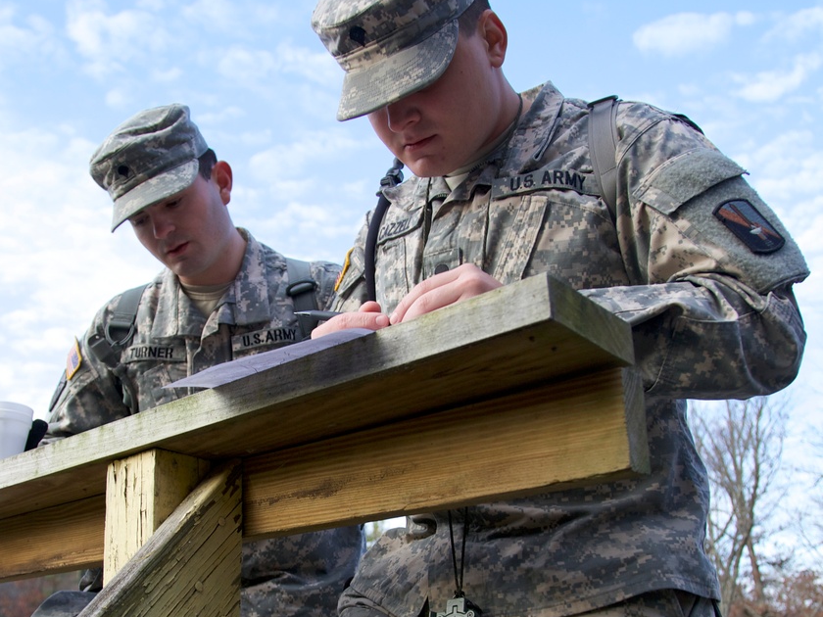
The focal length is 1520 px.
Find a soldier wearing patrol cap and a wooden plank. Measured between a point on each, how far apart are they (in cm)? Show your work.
Soldier wearing patrol cap: at (275, 599), depth ≈ 258.0 cm
Wooden plank: at (454, 457), depth ≈ 166.5 cm
Difference across the image ≈ 33.5 cm
Depth difference = 258.0 − 166.5 = 91.5 cm
Distance = √(difference across the image² + depth difference²) = √(33.5² + 91.5²) = 97.4 cm
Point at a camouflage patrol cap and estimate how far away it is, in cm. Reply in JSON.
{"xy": [396, 15], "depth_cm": 202.9}
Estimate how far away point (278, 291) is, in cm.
286.7
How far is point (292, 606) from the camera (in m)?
2.574
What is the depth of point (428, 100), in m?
2.061
